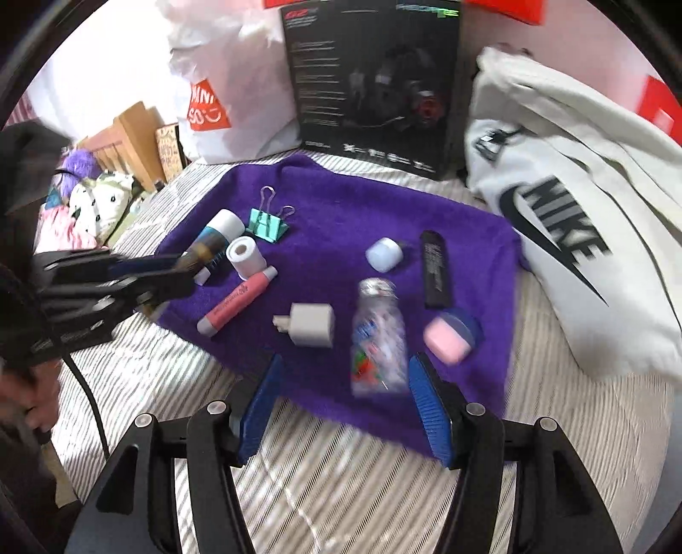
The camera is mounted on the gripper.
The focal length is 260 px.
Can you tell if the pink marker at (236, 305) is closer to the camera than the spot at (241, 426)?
no

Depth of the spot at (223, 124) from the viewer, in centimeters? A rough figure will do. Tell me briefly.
The spot at (223, 124) appears at a camera distance of 27 centimeters.

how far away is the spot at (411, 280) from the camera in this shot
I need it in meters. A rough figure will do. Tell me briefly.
From where the picture was taken, the spot at (411, 280) is about 0.22 meters away.

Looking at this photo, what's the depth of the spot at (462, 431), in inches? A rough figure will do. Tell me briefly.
Looking through the camera, the spot at (462, 431) is about 3 inches away.

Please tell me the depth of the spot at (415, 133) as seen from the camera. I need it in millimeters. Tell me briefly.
The estimated depth of the spot at (415, 133) from the camera is 262 millimeters.

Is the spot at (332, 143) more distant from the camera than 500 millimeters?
no

